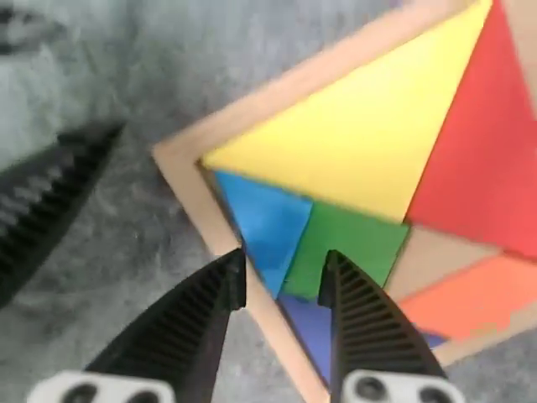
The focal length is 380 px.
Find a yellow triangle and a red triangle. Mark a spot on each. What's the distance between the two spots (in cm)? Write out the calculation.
Yellow triangle: at (351, 147), depth ≈ 12.2 cm
Red triangle: at (476, 193), depth ≈ 12.6 cm
Gap across the image ≈ 4.4 cm
Depth gap = 12.6 − 12.2 = 0.4 cm
Straight-line distance = √(gap across the image² + depth gap²) = √(4.4² + 0.4²) = 4.4 cm
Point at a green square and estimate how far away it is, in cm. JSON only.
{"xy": [370, 241], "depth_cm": 13.2}
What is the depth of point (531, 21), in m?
0.113
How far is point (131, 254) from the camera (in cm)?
14.2
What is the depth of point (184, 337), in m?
0.088
